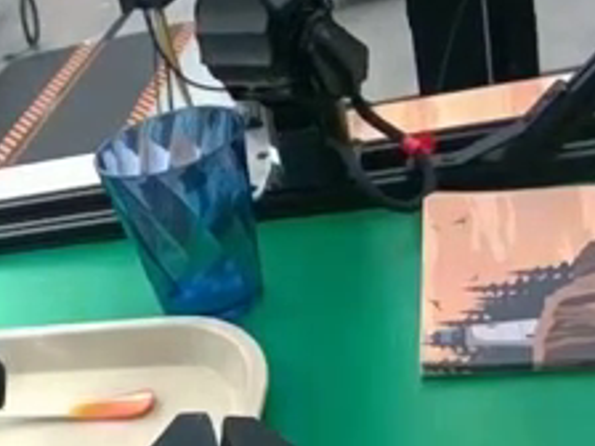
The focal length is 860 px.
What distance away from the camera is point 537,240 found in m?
0.521

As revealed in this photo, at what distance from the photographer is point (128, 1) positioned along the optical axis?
3.752ft

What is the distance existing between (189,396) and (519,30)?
0.700m

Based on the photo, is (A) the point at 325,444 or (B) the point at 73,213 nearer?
(A) the point at 325,444

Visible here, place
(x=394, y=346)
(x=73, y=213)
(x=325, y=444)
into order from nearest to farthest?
(x=325, y=444)
(x=394, y=346)
(x=73, y=213)

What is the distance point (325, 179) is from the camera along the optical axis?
619mm

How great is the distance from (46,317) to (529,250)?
309 mm

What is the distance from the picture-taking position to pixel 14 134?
3496 millimetres

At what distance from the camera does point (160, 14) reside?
1.144 m

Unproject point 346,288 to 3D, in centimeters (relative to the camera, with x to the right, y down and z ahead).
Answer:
(2.8, 4.0, 53.3)

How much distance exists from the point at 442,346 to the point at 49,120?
333.8cm

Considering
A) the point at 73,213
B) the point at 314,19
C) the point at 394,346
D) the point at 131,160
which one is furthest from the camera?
the point at 73,213

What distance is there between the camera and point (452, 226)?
1.781 feet

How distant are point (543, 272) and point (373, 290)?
0.306ft

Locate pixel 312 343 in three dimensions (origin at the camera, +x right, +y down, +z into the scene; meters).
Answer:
(0.007, 0.069, 0.493)

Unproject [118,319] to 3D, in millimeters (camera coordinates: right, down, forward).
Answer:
(-118, 63, 552)

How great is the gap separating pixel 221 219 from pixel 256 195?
130 mm

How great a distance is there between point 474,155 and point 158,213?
22.4 cm

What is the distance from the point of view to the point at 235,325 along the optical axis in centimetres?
48.0

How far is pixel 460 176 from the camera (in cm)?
59.8

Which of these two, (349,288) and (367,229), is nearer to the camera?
(349,288)

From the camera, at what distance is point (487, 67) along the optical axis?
993 mm
